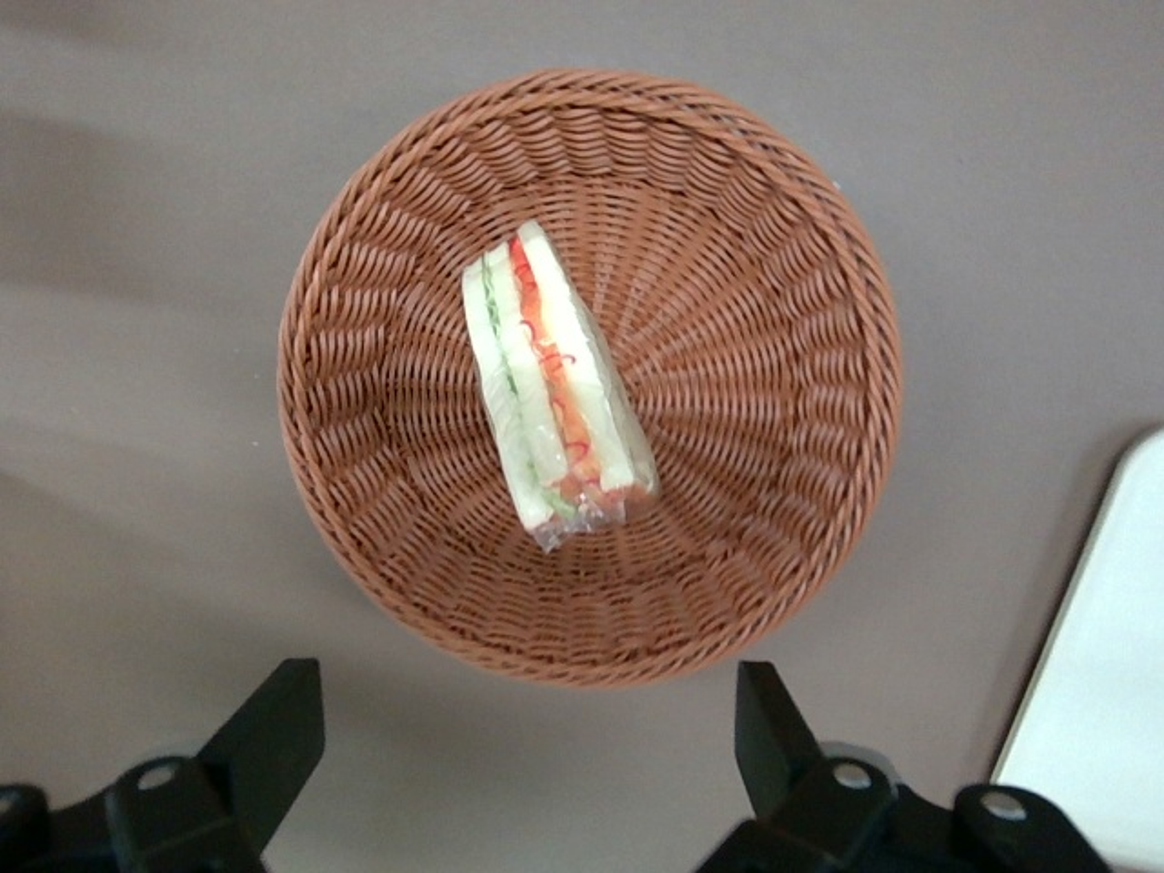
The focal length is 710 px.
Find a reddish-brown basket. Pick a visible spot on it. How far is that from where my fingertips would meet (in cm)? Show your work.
Where the fingertips would meet: at (534, 672), depth ~ 16.3 cm
Reddish-brown basket: at (721, 262), depth ~ 35.1 cm
Forward = object depth - fingertip depth = 35.1 - 16.3 = 18.8 cm
Right of the fingertips ~ 7.9 cm
Down from the fingertips ~ -14.4 cm
Straight-line distance = sqrt(forward**2 + right**2 + down**2) = sqrt(18.8**2 + 7.9**2 + (-14.4)**2) = 25.0 cm
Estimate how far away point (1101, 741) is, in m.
0.419
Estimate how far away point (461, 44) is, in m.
0.346
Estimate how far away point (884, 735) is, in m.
0.425
